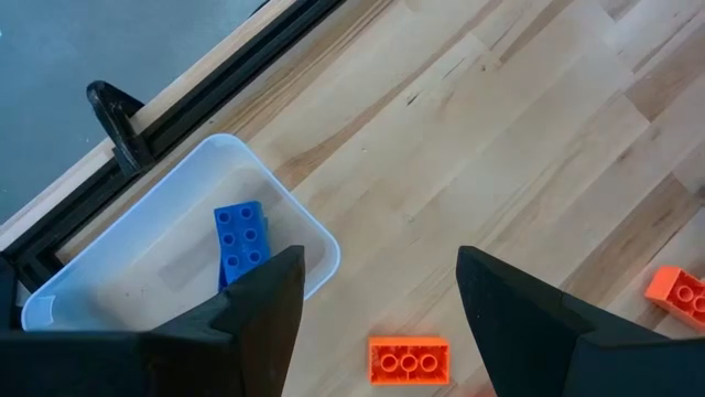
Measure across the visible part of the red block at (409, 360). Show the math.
Real size: about 6.5 cm
Edges: (368, 360), (448, 360)
Size in the image = 448 - 368 = 80 px
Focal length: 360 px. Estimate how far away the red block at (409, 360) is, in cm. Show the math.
Depth = focal length * real size / size in the image = 360 * 6.5 / 80 = 29.2 cm
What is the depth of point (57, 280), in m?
0.23
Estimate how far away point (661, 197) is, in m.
0.32
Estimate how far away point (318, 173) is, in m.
0.31
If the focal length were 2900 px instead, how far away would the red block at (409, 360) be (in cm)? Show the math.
Depth = focal length * real size / size in the image = 2900 * 6.5 / 80 = 235.6 cm
